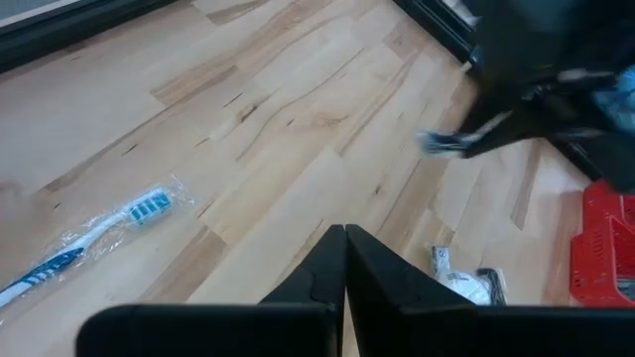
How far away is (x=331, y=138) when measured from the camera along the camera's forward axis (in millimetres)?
354

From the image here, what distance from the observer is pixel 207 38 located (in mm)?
344

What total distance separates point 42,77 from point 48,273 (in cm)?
16.2

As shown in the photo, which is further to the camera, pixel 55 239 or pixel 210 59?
pixel 210 59

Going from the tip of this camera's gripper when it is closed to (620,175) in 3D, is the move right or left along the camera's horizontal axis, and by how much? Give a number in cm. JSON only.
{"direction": "right", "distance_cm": 14.6}

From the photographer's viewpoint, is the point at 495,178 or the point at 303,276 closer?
the point at 303,276

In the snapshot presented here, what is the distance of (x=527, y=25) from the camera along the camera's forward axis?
15.5 cm

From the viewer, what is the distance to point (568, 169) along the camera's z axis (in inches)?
20.53

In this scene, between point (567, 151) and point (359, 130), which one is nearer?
point (359, 130)

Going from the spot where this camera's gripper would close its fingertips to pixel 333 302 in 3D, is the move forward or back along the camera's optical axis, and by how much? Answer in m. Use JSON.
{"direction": "back", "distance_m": 0.053}

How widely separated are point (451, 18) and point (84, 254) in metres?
0.600

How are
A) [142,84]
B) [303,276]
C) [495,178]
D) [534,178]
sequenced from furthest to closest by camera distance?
[534,178], [495,178], [142,84], [303,276]

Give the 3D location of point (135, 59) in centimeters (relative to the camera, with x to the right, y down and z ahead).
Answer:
(-17.3, -11.4, 30.0)

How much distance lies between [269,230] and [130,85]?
181mm

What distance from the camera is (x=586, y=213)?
47.3cm

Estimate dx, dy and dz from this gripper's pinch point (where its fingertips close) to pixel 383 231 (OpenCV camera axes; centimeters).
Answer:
(5.5, 3.2, 22.0)

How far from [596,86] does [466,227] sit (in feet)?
0.729

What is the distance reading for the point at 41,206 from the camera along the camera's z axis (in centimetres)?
22.4

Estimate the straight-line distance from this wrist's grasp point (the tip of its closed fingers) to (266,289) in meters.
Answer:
0.175

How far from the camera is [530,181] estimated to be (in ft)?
1.530

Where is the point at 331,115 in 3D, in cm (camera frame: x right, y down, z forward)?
(1.4, -7.5, 36.8)

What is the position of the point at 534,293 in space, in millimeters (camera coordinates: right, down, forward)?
(255, 133, 378)

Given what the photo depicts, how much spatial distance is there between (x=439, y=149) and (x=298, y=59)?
20.9 cm

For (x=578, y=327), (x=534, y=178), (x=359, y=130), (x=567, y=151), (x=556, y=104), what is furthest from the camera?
(x=567, y=151)

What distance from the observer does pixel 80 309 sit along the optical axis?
0.210 metres

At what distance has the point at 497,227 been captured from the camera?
399mm

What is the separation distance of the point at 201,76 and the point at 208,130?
0.063m
